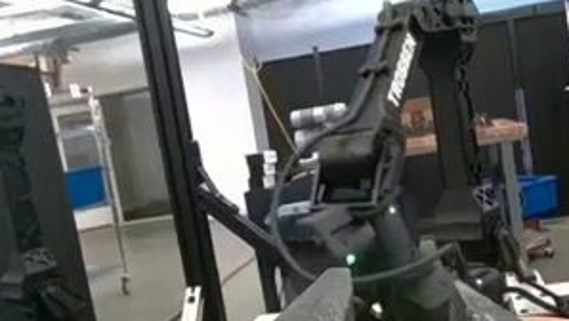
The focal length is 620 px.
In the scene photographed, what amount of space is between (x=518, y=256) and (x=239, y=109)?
4305mm

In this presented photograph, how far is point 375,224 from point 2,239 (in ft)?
9.915

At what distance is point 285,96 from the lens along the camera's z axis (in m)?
4.276

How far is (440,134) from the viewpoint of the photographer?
28.66 inches

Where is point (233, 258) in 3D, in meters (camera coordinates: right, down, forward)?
(-0.298, 0.602, 3.762)

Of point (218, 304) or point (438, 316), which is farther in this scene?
point (218, 304)

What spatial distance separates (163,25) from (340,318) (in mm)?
760

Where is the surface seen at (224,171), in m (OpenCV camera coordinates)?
(-0.461, 0.088, 4.917)

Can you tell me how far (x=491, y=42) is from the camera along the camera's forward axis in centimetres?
376.9

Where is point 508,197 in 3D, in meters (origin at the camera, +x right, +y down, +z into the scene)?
(1.047, 0.174, 2.775)

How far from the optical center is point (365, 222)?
0.535m

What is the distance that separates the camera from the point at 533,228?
3.704 meters

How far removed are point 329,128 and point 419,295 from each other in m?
0.183

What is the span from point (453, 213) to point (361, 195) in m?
0.211

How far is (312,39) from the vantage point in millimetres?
5072

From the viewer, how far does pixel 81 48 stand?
5.253m

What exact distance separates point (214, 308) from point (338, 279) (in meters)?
0.734

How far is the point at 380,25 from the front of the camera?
687mm

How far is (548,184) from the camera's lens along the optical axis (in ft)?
11.718
